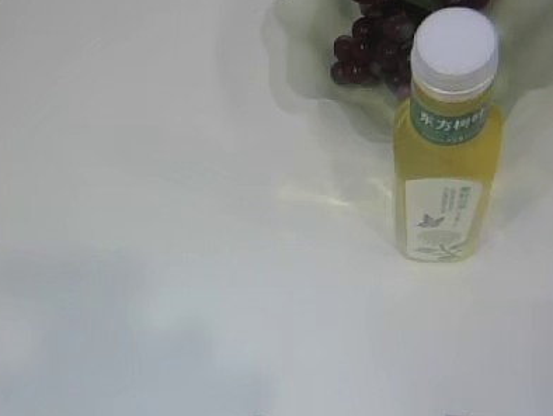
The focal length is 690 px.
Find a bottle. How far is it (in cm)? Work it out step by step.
Position in the image: (448, 132)
Endpoints: (395, 134), (501, 134)
Apparent size = 501 - 395 = 106 px
Real size ≈ 5.8 cm
Depth = focal length · real size / apparent size = 690 · 5.8 / 106 = 37.8 cm
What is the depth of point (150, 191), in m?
0.539
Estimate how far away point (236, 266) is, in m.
0.510
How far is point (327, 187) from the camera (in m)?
0.526
